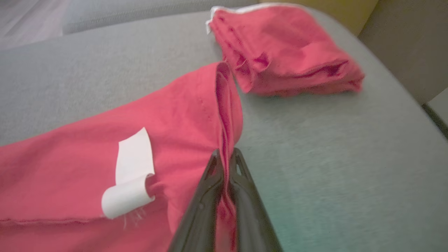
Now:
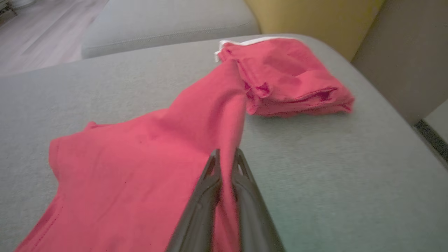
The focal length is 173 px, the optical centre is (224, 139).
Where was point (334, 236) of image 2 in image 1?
[339, 231]
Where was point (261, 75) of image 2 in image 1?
[258, 46]
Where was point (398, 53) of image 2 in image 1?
[407, 30]
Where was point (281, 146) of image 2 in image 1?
[281, 130]
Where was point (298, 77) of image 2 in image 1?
[302, 49]
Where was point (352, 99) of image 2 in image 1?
[362, 76]
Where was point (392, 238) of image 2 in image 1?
[402, 232]
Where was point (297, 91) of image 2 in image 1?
[300, 65]
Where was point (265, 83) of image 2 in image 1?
[263, 54]
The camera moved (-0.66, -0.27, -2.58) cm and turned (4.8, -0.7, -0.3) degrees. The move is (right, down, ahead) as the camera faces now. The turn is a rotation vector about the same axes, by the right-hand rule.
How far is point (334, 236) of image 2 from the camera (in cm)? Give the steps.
In image 1: (339, 231)
Lens distortion: small
Without the rotation = (339, 231) rotated by (-4.8, 0.7, 0.3) degrees = (347, 252)
Parallax in y = 252 − 236 = 16 px
Pixels from centre = 252 − 139 = 113 px
Depth = (focal length × move down − pixels from centre × move ahead) / parallax = (173 × (-0.27) − 113 × (-2.58)) / 16 = (-46.71 − (-291.54)) / 16 = 244.83 / 16 = 15.3 cm
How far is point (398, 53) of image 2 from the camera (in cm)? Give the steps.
In image 1: (407, 30)
Lens distortion: too large to triangulate
Depth by eye ≈ 44.8 cm
